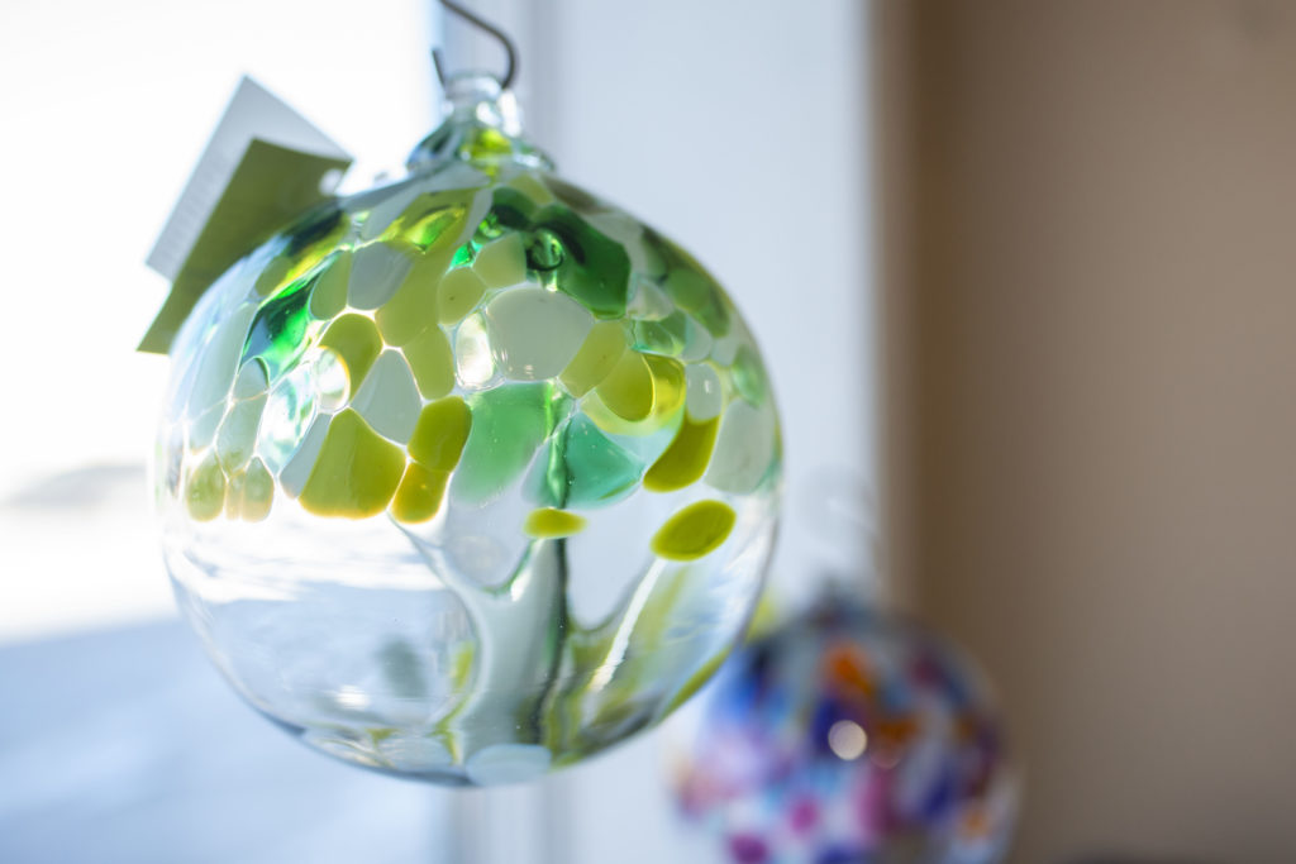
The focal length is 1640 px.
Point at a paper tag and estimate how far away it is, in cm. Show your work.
Position in the image: (237, 200)
Edges: (139, 347), (298, 114)
Size in pixels = √((298 − 139)² + (347 − 114)²) = 282 px
True size ≈ 6.8 cm
Distance = focal length × true size ÷ size in pixels = 1640 × 6.8 ÷ 282 = 39.5 cm
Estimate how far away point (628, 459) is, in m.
0.324
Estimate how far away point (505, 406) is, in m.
0.313
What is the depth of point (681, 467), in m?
0.331
